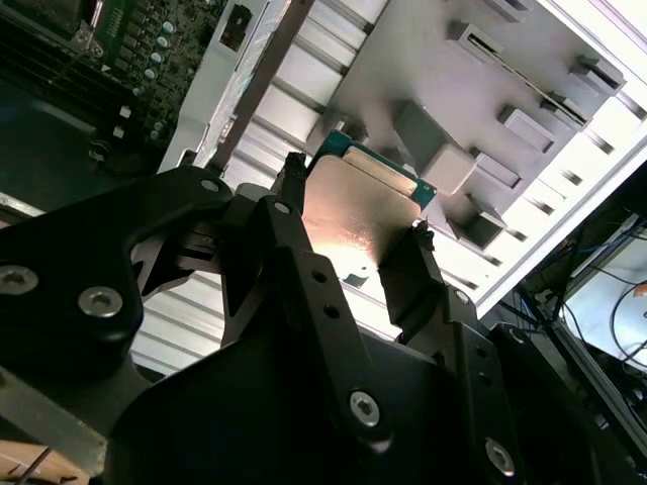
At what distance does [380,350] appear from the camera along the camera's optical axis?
0.278 ft

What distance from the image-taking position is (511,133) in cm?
38.0

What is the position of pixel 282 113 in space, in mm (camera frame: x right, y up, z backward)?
(-37, 120, -377)

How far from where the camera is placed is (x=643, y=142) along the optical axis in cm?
39.4

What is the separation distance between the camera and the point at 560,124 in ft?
1.228

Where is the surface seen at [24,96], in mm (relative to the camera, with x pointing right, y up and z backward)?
(-256, 124, -341)

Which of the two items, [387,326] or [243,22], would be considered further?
[387,326]

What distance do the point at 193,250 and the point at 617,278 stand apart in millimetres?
1619

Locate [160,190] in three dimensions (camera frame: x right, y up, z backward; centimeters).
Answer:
(-3.8, 1.2, -9.5)

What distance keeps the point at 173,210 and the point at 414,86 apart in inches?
12.67

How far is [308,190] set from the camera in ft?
0.454

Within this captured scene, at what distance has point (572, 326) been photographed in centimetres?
145.3

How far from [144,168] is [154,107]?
5.4 centimetres

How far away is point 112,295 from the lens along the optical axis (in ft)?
0.216

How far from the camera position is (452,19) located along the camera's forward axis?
1.091ft

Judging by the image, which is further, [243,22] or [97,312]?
[243,22]

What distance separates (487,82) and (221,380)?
1.230ft

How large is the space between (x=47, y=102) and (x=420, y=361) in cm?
39.7

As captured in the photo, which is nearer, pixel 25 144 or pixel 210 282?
pixel 25 144

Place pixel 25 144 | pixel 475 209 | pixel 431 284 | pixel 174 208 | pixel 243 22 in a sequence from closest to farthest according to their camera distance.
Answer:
1. pixel 174 208
2. pixel 431 284
3. pixel 243 22
4. pixel 25 144
5. pixel 475 209

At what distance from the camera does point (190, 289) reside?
48.1cm

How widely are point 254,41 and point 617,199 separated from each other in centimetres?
129.2

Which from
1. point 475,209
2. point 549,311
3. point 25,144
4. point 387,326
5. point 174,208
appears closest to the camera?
point 174,208
